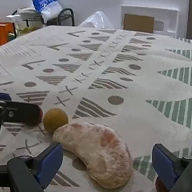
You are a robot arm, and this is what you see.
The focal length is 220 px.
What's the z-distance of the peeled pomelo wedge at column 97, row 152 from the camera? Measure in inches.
7.4 in

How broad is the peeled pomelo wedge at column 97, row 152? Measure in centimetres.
4.2 cm

